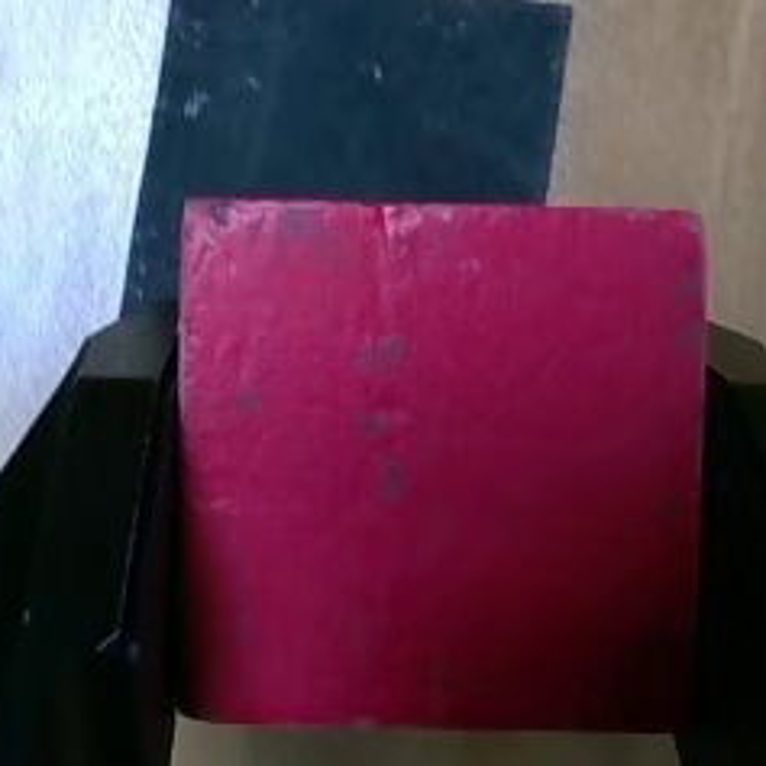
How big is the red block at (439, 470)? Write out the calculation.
Actual size ~ 4.3 cm
Opposite edges: (434, 724), (445, 207)
Size in pixels = sqrt((445 - 434)**2 + (724 - 207)**2) = 517 px
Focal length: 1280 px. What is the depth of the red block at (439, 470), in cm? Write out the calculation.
Distance = focal length * actual size / size in pixels = 1280 * 4.3 / 517 = 10.6 cm
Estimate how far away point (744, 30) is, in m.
0.159
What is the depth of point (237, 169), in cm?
15.9
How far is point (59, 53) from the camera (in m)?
0.159
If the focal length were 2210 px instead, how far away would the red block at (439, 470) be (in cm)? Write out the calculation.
Distance = focal length * actual size / size in pixels = 2210 * 4.3 / 517 = 18.4 cm
